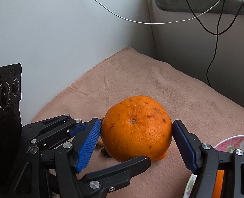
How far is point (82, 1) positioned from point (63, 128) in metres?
0.310

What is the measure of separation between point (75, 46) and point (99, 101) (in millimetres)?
171

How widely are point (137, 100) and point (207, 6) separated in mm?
316

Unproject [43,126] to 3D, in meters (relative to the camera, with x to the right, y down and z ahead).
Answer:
(-0.098, 0.036, 0.131)

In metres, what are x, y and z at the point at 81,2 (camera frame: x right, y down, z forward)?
(-0.117, -0.248, 0.243)

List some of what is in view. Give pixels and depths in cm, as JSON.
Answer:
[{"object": "large orange", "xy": [136, 128], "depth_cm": 10.0}]

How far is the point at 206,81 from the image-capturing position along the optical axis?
1.186 ft

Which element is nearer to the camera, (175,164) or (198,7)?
(175,164)

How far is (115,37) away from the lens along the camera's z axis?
372 millimetres

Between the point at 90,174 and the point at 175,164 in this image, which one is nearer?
the point at 90,174

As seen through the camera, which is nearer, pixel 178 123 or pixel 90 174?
pixel 90 174

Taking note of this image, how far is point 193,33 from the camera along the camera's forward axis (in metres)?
0.295

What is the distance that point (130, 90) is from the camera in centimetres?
29.3

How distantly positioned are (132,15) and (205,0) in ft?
0.820

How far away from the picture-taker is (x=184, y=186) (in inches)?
5.55

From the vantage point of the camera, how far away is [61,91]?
1.167ft

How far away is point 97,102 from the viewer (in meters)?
0.304

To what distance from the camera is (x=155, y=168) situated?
17.6cm
